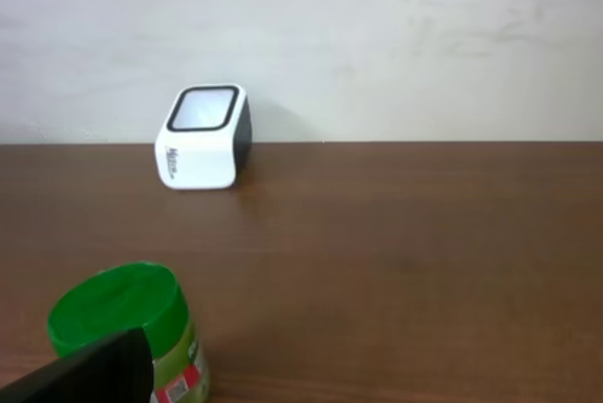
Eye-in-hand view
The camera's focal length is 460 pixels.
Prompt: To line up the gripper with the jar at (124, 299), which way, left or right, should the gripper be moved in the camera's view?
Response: left

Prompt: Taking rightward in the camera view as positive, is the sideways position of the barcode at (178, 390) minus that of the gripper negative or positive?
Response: negative

